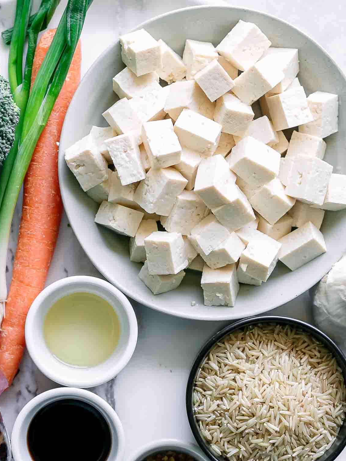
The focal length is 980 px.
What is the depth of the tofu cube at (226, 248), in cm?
54.6
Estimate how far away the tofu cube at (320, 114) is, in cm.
55.5
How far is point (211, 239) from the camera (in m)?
0.543
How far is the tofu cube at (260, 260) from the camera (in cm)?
54.7
